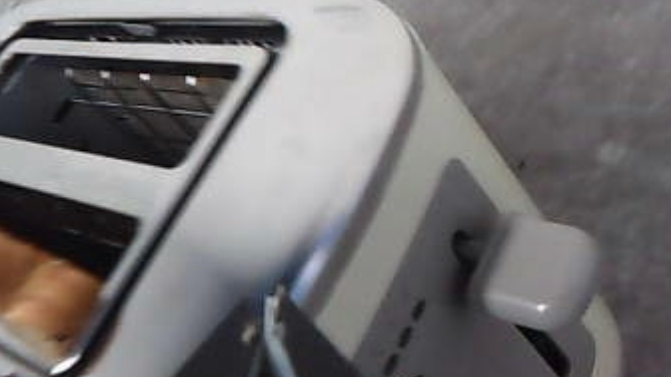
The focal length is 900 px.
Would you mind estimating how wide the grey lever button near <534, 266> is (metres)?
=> about 0.028 metres
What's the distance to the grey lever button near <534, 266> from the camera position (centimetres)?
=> about 21.6 centimetres
